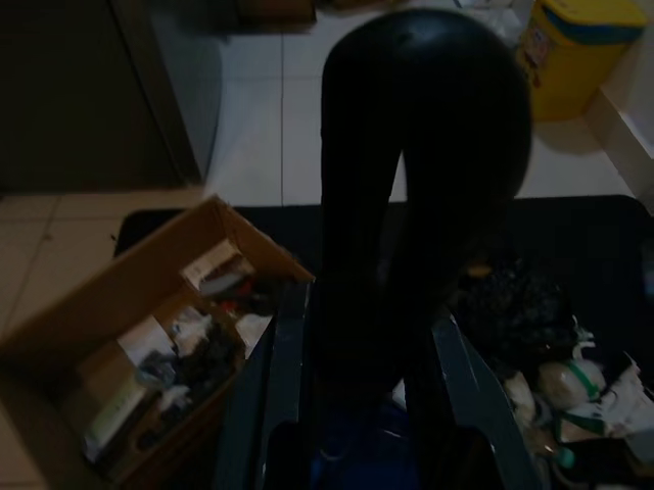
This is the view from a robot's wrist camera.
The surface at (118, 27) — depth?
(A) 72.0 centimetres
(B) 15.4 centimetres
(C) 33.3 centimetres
A
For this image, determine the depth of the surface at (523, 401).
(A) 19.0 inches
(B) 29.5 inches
B
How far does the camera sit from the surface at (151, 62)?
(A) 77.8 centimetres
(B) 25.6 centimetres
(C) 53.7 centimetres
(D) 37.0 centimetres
A
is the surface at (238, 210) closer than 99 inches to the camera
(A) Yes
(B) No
A
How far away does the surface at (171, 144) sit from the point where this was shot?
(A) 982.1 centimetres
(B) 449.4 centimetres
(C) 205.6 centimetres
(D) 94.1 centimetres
D
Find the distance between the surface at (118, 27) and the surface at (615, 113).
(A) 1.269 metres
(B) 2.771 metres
A
